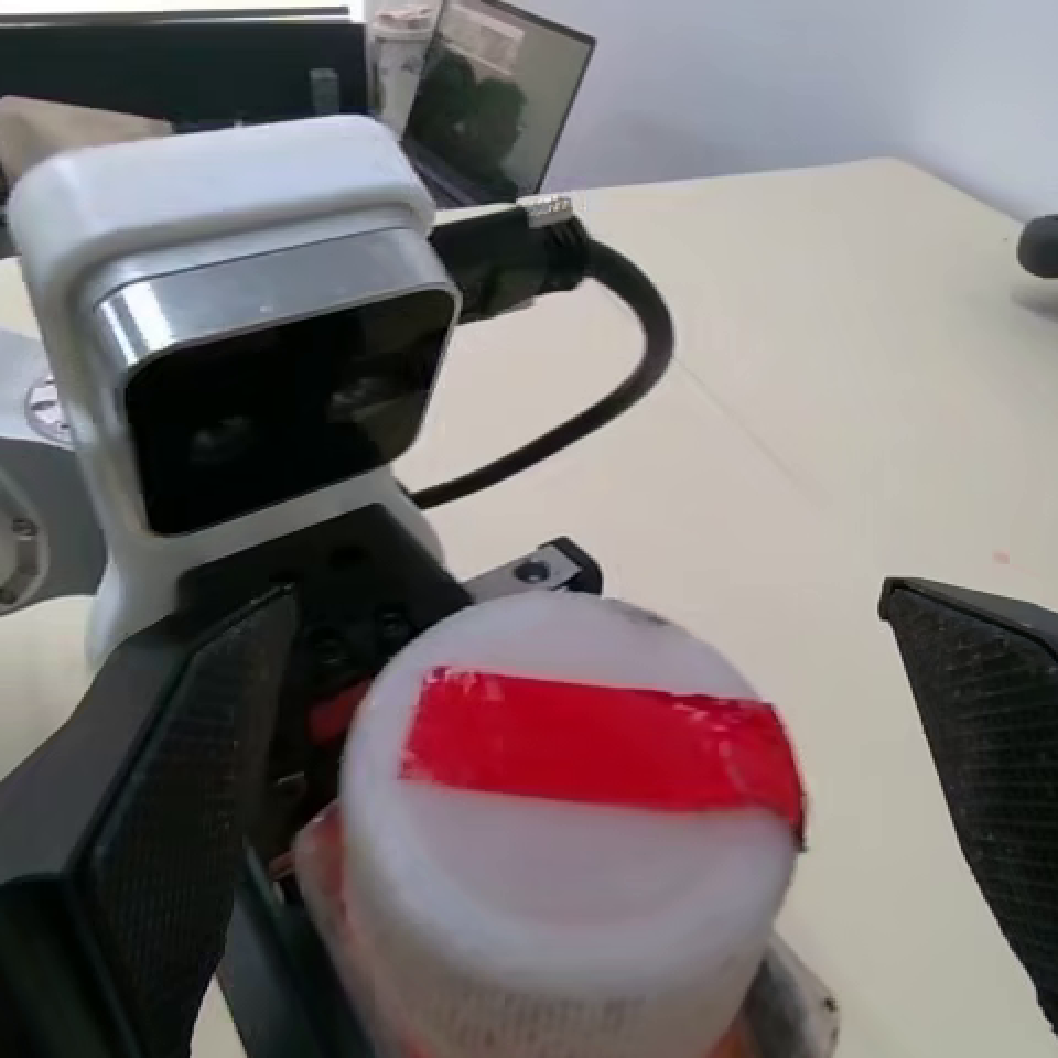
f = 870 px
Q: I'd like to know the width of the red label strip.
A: 0.01 meters.
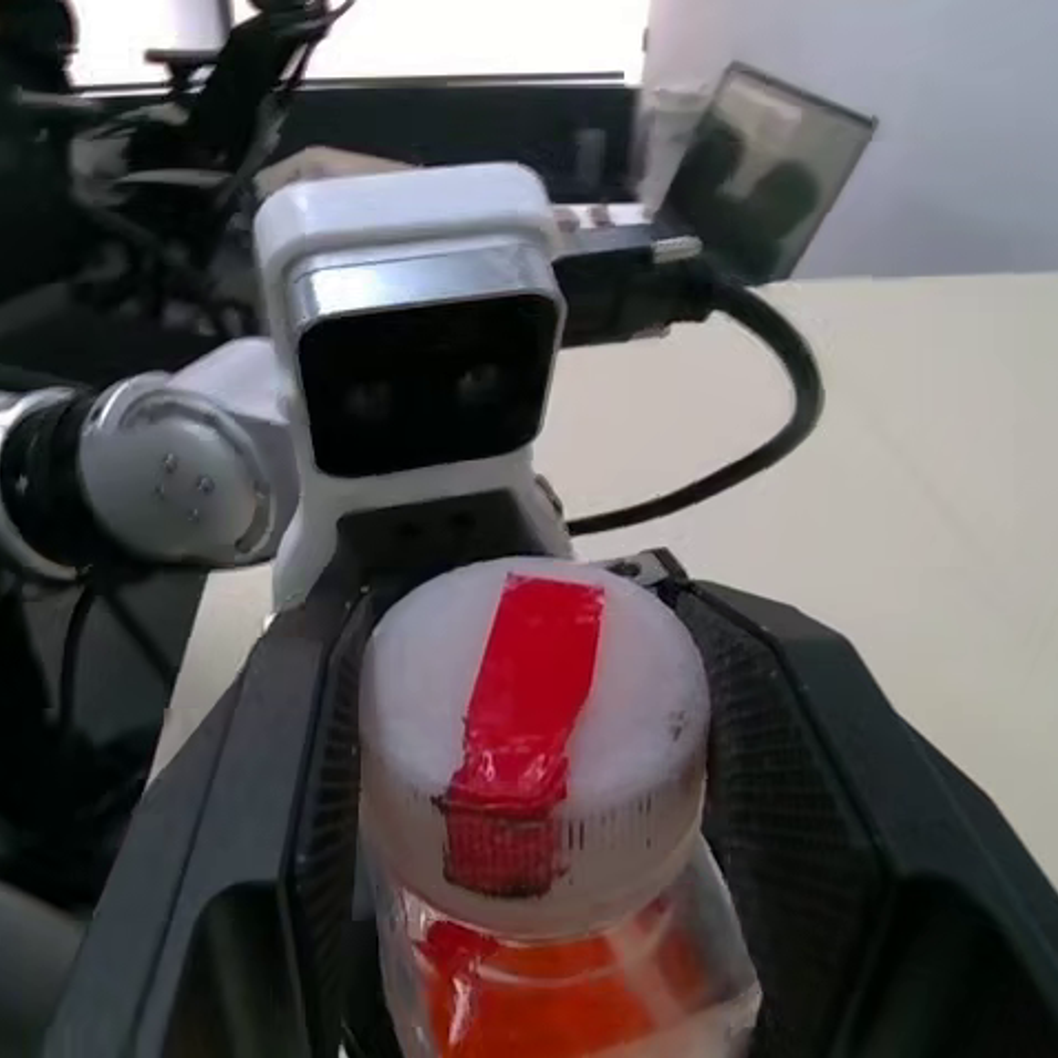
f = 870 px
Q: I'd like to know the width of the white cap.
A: 0.03 meters.
